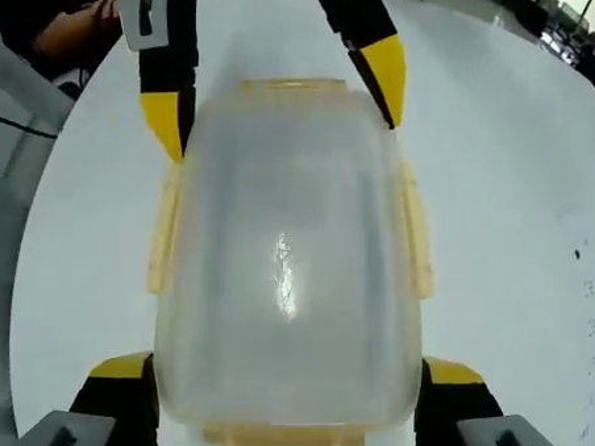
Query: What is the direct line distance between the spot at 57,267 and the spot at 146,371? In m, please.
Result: Approx. 0.181 m
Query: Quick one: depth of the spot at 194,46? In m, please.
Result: Approx. 0.103 m
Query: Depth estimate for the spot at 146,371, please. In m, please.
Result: Approx. 0.080 m
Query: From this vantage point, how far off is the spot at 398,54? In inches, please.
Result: Approx. 4.1 in
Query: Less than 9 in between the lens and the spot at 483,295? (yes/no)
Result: Yes
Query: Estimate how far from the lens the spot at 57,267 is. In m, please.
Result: Approx. 0.174 m
